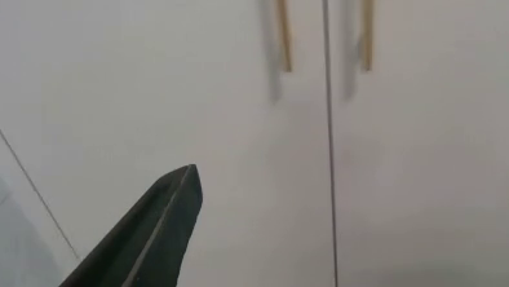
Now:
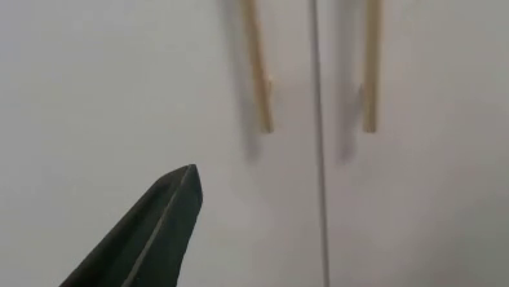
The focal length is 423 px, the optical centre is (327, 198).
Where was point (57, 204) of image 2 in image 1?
[117, 140]
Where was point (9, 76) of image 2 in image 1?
[93, 30]
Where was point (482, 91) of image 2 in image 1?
[452, 39]
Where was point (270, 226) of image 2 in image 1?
[287, 159]
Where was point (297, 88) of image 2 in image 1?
[311, 38]
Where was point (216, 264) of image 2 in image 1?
[242, 195]
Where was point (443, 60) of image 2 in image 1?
[421, 14]
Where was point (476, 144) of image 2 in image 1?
[449, 84]
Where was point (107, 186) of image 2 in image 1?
[159, 123]
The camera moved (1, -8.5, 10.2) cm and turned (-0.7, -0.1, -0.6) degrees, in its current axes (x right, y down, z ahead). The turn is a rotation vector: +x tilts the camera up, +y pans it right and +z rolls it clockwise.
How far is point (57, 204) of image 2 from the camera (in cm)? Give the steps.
Same point in image 1: (117, 140)
Lens distortion: small
Corrected for the turn = (117, 140) rotated by (0.7, 0.1, 0.6) degrees = (118, 133)
Shift in y = 133 - 204 = -71 px
Pixels from centre = 133 - 198 = -65 px
Depth = (focal length * move down - pixels from centre * move ahead) / shift = (423 * (-8.5) - (-65) * 10.2) / (-71) = (-3595.5 - (-663)) / (-71) = -2932.5 / (-71) = 41.3 cm
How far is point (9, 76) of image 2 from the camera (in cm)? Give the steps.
Same point in image 1: (93, 30)
Lens distortion: too large to triangulate
Estimated depth: about 32.0 cm
